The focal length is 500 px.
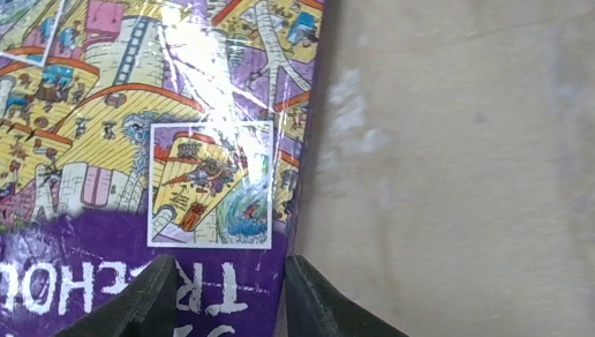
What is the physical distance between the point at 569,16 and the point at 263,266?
126 mm

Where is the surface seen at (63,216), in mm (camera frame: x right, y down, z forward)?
(-73, 15, 147)

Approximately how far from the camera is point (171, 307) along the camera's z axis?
0.125 m

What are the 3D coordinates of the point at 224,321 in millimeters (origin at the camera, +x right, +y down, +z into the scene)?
(-21, 44, 140)

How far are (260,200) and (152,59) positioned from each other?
0.056 meters

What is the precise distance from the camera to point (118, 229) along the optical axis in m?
0.146

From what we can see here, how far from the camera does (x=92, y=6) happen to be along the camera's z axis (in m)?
0.160

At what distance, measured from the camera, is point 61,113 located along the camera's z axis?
0.505 feet

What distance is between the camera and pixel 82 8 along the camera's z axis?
0.160m

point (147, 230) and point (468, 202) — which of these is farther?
point (468, 202)

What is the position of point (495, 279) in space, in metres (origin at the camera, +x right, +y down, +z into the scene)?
(0.061, 0.035, 0.162)

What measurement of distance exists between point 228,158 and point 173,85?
2.9cm

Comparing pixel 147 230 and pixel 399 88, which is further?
pixel 399 88

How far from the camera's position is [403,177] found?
0.169 meters

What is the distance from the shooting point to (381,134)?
0.172 meters

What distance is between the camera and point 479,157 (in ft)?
0.554

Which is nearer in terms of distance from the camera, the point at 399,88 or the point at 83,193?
the point at 83,193

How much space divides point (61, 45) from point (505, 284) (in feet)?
0.526

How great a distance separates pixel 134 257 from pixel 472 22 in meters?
0.133

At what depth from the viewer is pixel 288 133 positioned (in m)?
0.150

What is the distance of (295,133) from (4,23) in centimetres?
10.5
